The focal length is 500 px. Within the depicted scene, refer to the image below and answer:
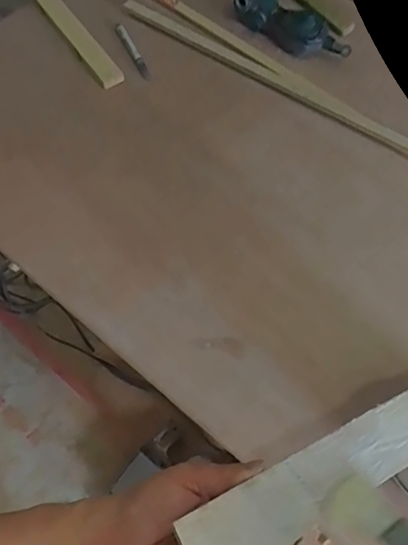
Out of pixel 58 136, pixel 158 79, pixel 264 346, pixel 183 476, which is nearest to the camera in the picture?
pixel 183 476

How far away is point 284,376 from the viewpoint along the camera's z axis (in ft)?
2.02

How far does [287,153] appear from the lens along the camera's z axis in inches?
29.61

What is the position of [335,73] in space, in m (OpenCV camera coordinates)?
(0.228, -0.343, 0.878)

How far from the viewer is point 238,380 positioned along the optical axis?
1.946ft

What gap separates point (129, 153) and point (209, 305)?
27.3 centimetres

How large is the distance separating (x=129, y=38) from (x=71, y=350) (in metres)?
0.82

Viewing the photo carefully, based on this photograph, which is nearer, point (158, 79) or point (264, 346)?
point (264, 346)

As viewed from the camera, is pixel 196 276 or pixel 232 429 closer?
pixel 232 429

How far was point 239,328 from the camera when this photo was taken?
64.7 centimetres

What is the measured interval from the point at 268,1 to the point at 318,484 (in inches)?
31.66

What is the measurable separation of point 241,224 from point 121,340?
24.4cm

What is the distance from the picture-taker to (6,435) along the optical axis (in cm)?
130.7

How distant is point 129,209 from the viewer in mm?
715

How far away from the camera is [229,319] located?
2.166ft

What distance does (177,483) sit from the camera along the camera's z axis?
0.35 metres

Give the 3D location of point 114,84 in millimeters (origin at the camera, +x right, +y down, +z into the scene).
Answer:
(-148, -309, 839)

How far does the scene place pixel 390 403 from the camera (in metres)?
0.41

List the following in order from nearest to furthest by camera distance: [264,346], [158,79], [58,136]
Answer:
[264,346]
[58,136]
[158,79]

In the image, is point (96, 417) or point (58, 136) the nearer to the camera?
point (58, 136)

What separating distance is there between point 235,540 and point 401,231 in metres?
0.59

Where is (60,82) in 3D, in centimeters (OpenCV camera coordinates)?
(-22.9, -30.1, 81.3)

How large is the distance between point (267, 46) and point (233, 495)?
798 millimetres
